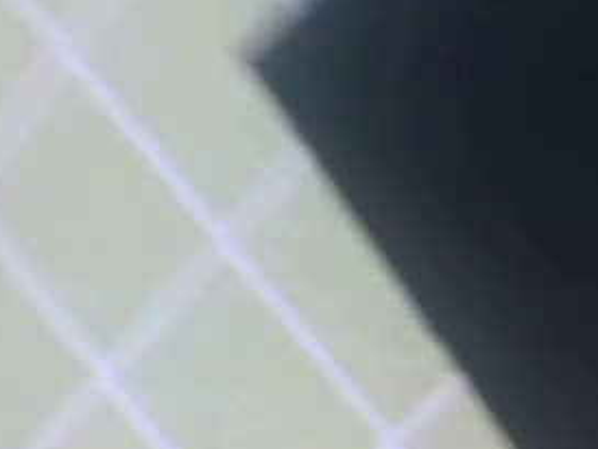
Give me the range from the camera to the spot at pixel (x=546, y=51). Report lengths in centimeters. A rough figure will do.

Around 19 centimeters.

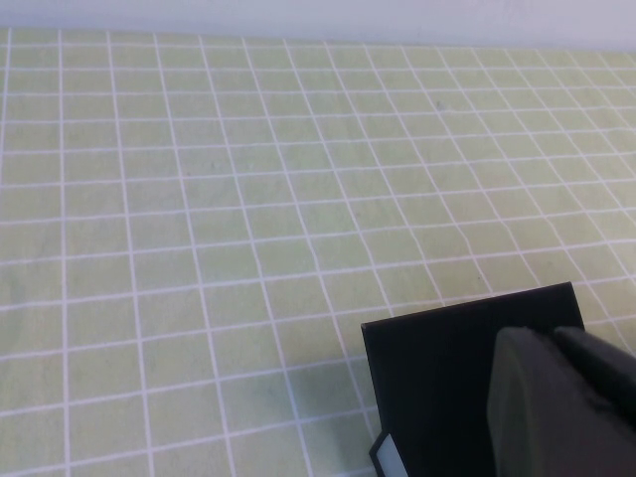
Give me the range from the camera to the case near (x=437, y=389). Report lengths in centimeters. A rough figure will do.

Around 35 centimeters.

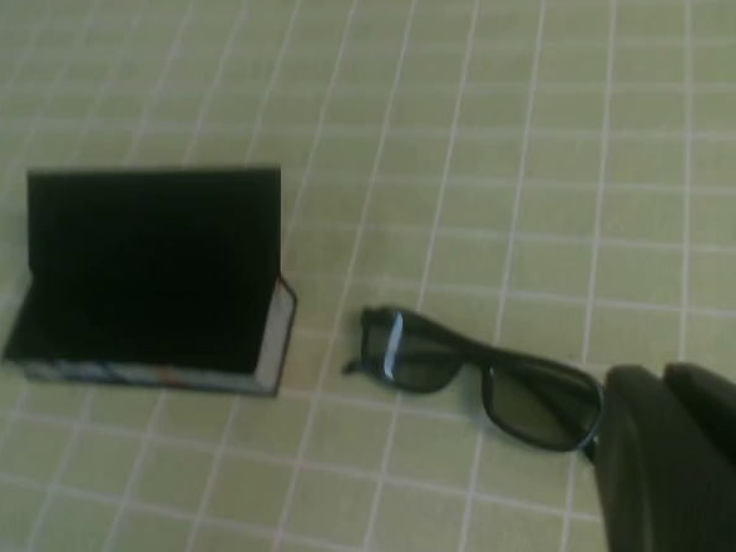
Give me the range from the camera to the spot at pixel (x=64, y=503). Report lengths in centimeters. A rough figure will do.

Around 45 centimeters.

